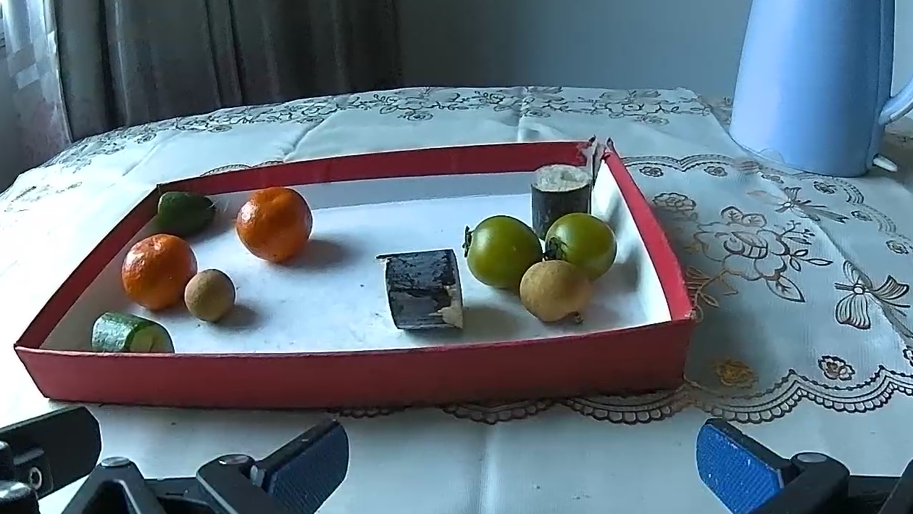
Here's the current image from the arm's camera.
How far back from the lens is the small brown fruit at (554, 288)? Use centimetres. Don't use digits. twenty-three centimetres
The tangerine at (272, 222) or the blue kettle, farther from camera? the blue kettle
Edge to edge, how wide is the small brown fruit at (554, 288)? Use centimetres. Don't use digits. three centimetres
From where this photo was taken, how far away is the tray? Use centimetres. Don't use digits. twenty-four centimetres
